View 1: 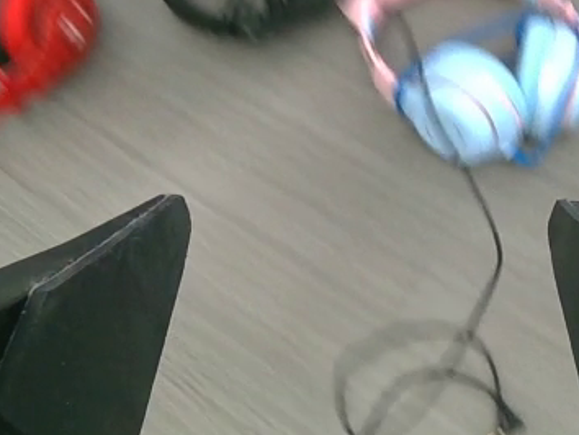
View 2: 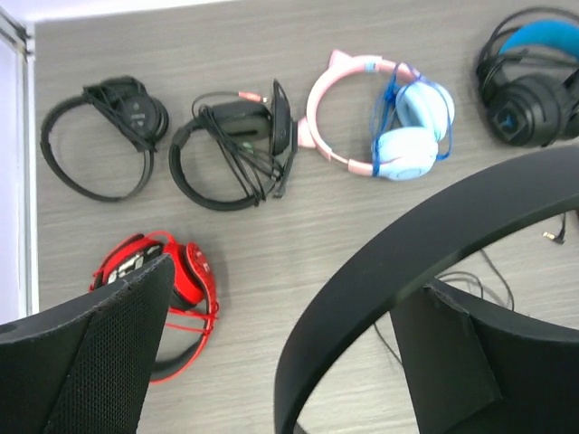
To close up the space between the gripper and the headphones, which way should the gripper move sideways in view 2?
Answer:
Left
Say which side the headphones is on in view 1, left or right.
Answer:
Right
